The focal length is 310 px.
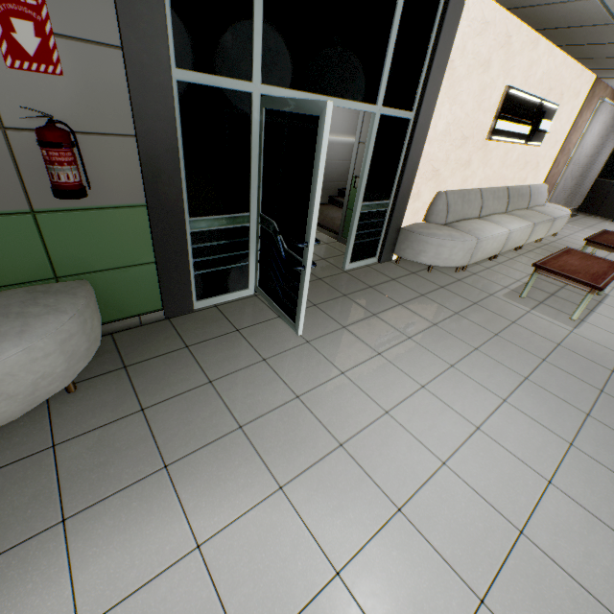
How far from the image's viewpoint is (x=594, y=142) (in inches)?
330

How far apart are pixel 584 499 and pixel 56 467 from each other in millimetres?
3280

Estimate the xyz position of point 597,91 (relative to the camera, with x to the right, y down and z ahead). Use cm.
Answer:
(677, -502, 716)

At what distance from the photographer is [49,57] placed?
181 cm

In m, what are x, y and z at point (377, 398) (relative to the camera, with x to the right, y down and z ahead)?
(0.58, 0.75, 2.51)

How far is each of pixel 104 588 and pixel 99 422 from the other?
959 millimetres

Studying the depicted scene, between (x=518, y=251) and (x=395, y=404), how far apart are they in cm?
563

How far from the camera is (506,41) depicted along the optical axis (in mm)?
4254

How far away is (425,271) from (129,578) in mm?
4769

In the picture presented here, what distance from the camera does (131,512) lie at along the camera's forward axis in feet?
5.37

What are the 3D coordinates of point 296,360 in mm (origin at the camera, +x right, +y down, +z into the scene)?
(-92, 484, 2789)

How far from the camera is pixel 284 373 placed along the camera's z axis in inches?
104

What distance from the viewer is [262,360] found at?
274 cm

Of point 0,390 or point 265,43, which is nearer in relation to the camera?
point 0,390

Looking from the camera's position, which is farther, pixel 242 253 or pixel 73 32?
pixel 242 253

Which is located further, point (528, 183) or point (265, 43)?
point (528, 183)

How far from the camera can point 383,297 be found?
3979 mm

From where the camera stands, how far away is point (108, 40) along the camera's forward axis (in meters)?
1.93

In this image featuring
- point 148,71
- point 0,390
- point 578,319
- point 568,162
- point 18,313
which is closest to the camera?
point 0,390

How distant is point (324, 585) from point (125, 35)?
333 centimetres

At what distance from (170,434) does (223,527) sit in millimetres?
698

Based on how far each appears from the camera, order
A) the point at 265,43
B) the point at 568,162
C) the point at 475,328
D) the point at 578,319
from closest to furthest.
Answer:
the point at 265,43, the point at 475,328, the point at 578,319, the point at 568,162

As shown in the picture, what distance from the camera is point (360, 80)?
3209 mm
